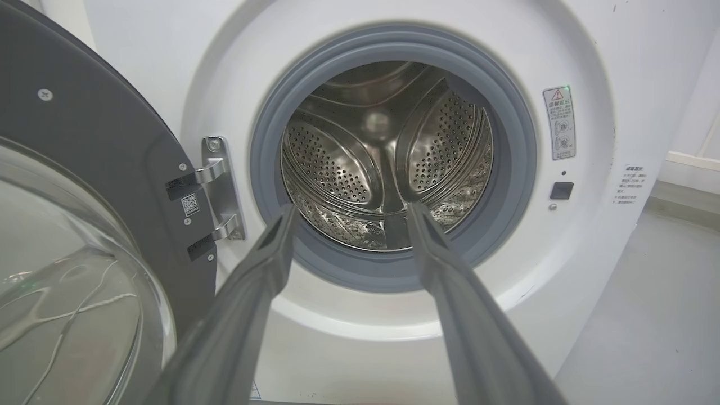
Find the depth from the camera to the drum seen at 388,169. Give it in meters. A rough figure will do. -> about 0.75 m
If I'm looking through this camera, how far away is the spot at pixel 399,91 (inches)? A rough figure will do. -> about 26 in
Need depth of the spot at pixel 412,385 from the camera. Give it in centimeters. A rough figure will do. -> about 50 cm
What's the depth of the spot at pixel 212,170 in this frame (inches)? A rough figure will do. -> about 12 in
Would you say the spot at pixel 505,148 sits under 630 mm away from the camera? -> yes
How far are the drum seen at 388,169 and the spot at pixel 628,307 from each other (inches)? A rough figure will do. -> about 31 in
